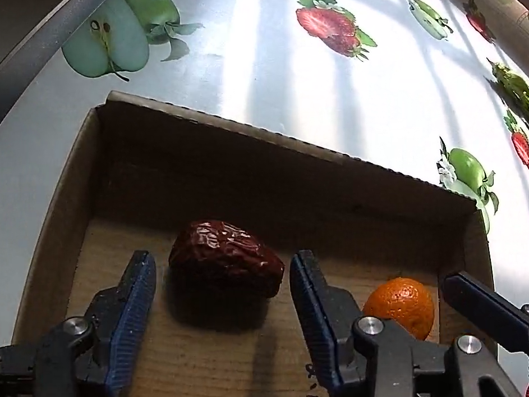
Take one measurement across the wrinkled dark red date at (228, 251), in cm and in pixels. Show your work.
Actual size ≈ 2.5 cm
Edge pixels: (221, 291), (233, 225)
Size in the image = √((233 - 221)² + (291 - 225)²) = 67 px
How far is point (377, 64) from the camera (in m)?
0.248
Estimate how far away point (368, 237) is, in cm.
16.5
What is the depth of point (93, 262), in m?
0.128
